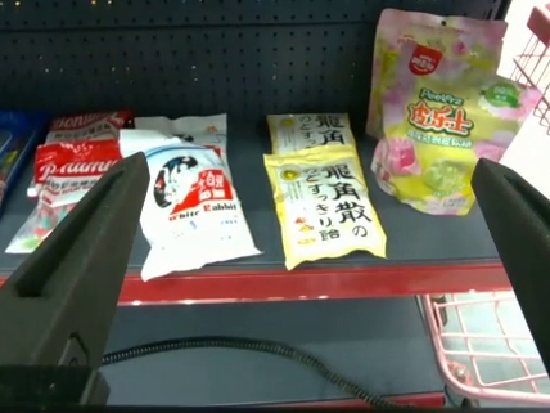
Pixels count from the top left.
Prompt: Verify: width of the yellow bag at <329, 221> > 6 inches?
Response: no

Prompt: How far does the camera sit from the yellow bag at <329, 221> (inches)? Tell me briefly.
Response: Looking through the camera, the yellow bag at <329, 221> is about 20.5 inches away.

